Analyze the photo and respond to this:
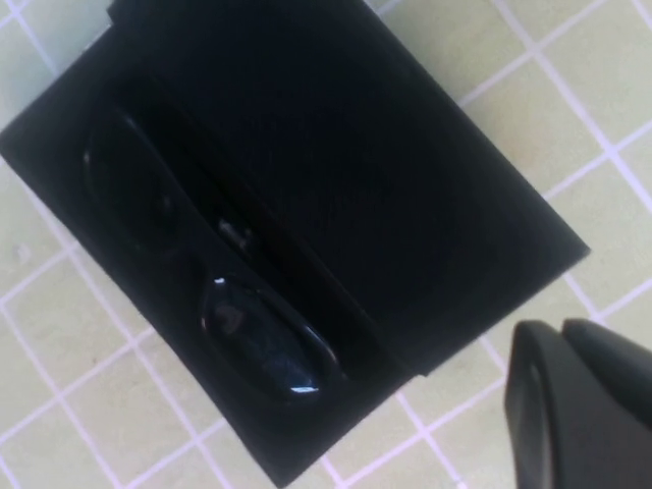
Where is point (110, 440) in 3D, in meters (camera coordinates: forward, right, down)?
(0.256, -0.088, 0.075)

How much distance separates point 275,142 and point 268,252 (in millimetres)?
39

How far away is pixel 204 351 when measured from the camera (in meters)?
0.221

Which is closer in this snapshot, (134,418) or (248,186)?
(248,186)

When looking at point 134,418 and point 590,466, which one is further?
point 134,418

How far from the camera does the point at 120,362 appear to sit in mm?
255

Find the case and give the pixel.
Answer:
(336,173)

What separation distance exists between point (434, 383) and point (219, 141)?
0.126m

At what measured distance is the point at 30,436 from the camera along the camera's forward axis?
0.261 meters

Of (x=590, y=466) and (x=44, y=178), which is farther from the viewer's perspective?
(x=44, y=178)

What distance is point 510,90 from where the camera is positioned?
0.233m

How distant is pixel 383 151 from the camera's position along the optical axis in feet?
0.638

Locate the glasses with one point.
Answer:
(259, 342)

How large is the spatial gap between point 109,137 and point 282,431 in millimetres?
121

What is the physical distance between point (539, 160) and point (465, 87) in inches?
1.64

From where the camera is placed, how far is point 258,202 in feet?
0.678

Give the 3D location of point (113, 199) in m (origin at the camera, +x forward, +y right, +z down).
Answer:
(0.225, -0.076, -0.021)

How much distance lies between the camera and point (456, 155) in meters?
0.191

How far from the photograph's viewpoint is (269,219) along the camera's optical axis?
0.683 ft
